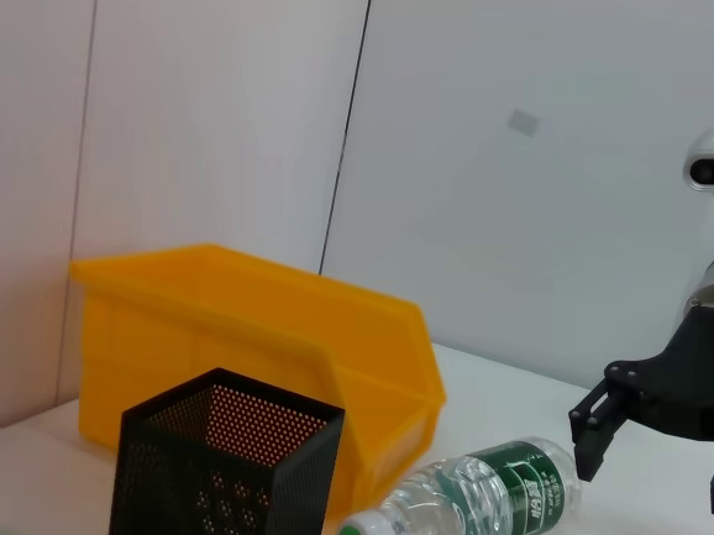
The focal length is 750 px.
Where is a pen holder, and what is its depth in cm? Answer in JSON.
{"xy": [226, 456], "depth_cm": 29.3}
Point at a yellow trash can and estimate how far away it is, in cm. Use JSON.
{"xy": [174, 314], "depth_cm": 43.6}
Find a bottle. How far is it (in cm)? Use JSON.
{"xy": [462, 509], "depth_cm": 41.7}
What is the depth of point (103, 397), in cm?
48.1
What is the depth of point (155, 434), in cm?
30.3
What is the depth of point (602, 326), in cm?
81.7
